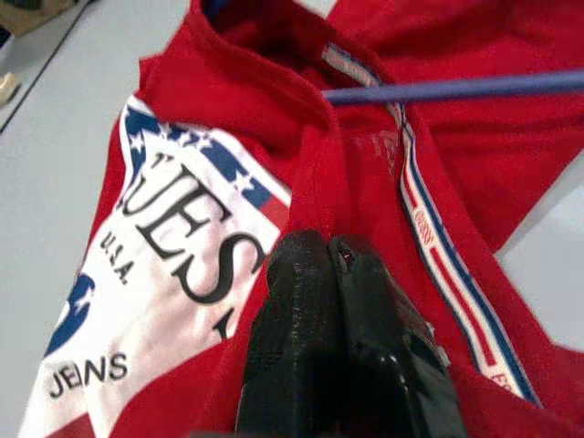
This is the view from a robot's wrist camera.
**Question:** Taking pixel (434, 255) as the reference, how far behind it is pixel (422, 67) in depth, in cm? Leave out the unit.
**Answer:** 5.8

**Question:** In this photo, does pixel (224, 107) lie less than 10 centimeters from the point the shot was taken from? Yes or no?
**Answer:** No.

**Question:** Let me know the depth of pixel (524, 198). Use cm. Leave out the unit.
**Answer:** 15.6

**Question:** What's the spatial distance between pixel (158, 217) and pixel (422, 67), in cm? Leave out the unit.
**Answer:** 15.2

